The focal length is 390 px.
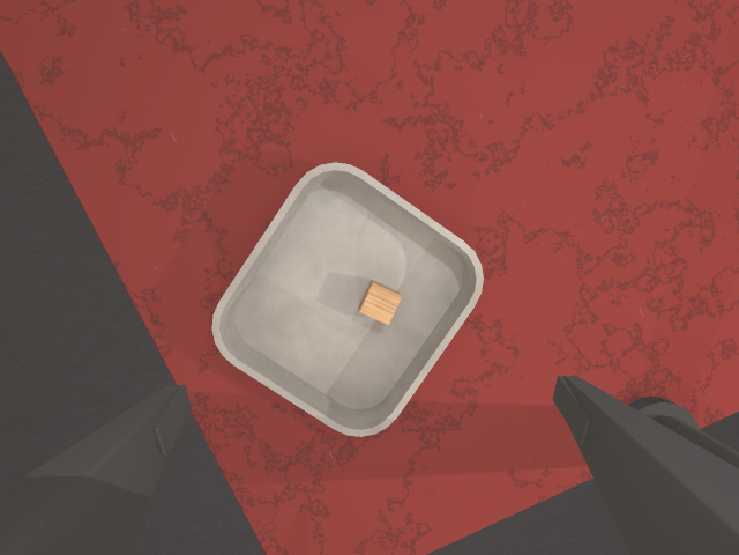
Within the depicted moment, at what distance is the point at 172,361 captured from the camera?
0.42 m

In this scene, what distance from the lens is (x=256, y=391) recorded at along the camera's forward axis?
42.8 cm

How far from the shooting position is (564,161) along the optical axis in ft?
1.37

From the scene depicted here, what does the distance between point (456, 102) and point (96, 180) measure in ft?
1.27

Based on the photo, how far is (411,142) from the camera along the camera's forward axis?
0.41m

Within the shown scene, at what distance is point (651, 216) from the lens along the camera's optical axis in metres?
0.42

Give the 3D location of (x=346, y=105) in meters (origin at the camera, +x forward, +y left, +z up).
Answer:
(0.406, 0.024, 0.179)

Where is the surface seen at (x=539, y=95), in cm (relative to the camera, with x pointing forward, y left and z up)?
(41.1, -18.0, 19.3)

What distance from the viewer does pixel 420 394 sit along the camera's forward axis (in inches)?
17.07

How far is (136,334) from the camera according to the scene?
1235 mm

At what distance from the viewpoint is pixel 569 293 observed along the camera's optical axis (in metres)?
0.43

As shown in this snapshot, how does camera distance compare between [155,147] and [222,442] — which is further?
[222,442]

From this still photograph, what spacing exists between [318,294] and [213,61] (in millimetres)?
262

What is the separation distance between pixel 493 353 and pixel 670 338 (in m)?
0.20

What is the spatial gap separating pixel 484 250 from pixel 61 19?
0.49 metres

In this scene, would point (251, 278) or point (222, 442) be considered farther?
point (222, 442)

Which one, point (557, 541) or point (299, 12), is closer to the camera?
point (299, 12)
